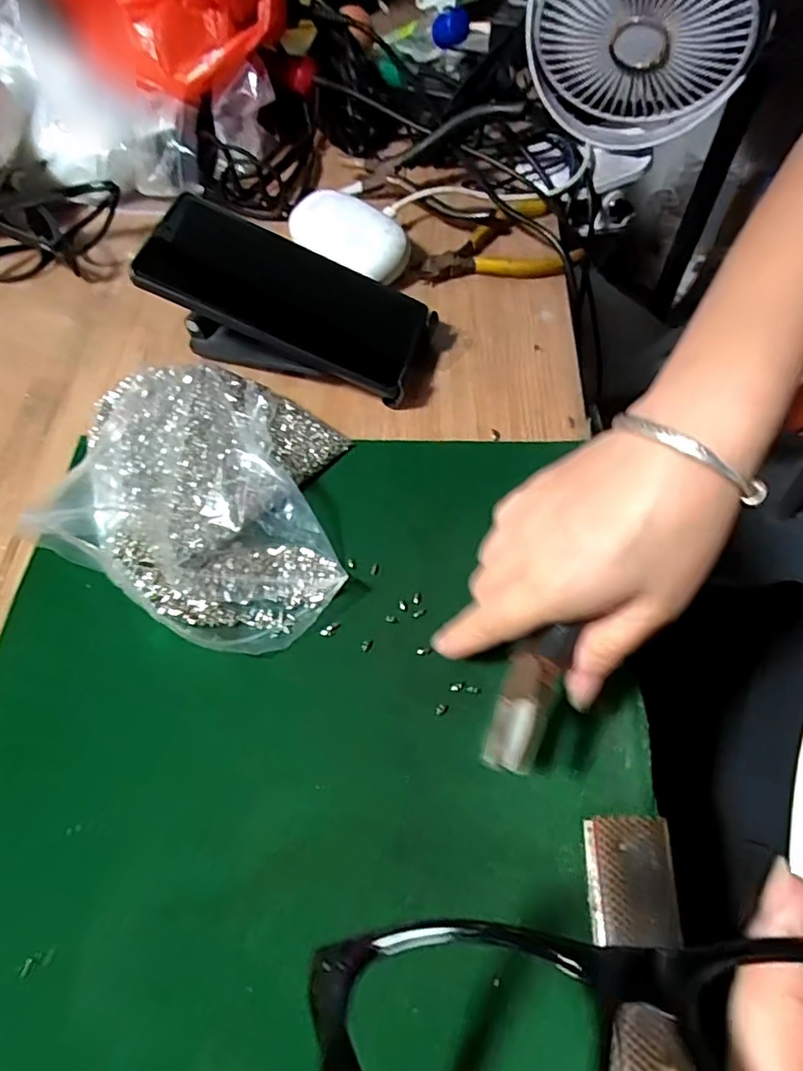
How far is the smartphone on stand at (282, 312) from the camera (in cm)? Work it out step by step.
Endpoints: (150, 234), (422, 361)
Actual size ≈ 18.3 cm
Apparent size = sqrt((422 - 150)^2 + (361 - 234)^2) = 300 px
Focal length ≈ 590 px
Depth = focal length * actual size / apparent size = 590 * 18.3 / 300 = 36.0 cm
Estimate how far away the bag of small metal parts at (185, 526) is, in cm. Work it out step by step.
Endpoints: (94, 417), (347, 581)
Actual size ≈ 16.3 cm
Apparent size = sqrt((347 - 94)^2 + (581 - 417)^2) = 302 px
Depth = focal length * actual size / apparent size = 590 * 16.3 / 302 = 31.8 cm
